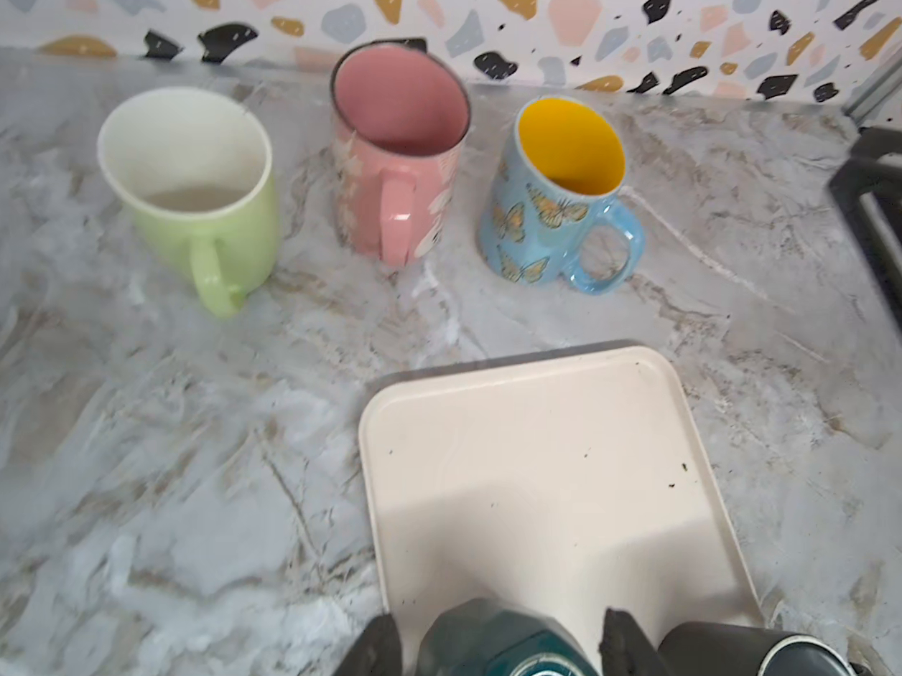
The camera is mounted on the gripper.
Q1. Say the pale green ceramic mug @ (x=181, y=141) is blown rightward. Does it drift toward the middle or the edge of the image?
A1. the middle

Q2. Measured horizontally, which is nearer the right border of the photo: the blue butterfly mug @ (x=569, y=162) or the pale green ceramic mug @ (x=181, y=141)?
A2. the blue butterfly mug

Q3. If a scanner moves across this frame right to left, which of the pink ghost mug @ (x=401, y=105) or the blue butterfly mug @ (x=569, y=162) gets scanned earlier?
A3. the blue butterfly mug

